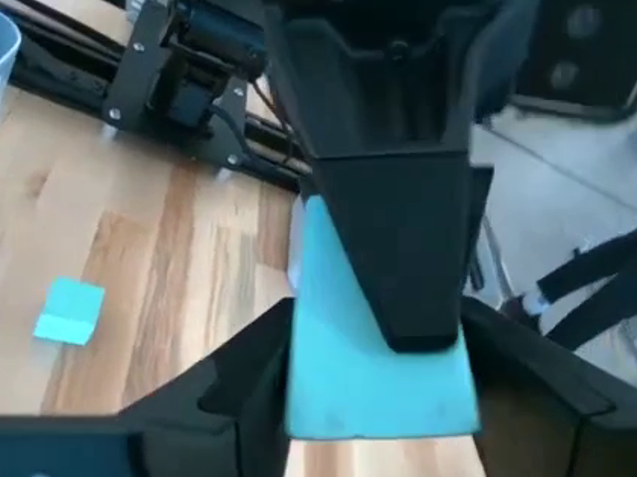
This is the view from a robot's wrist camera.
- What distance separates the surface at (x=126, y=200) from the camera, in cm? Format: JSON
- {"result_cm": 40.2}
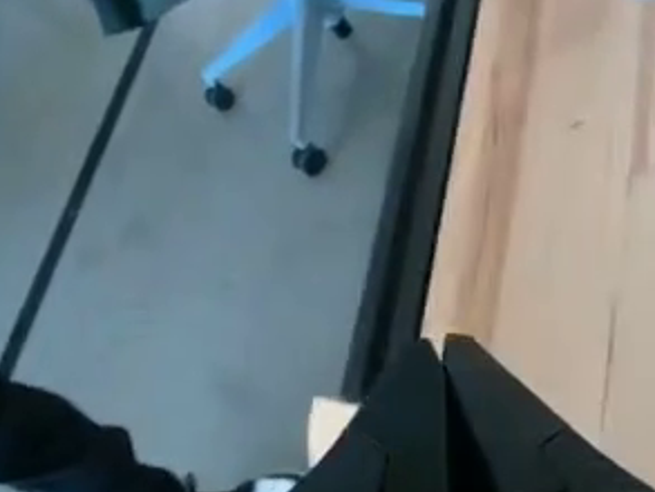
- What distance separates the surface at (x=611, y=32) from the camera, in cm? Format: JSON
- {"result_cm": 21.4}
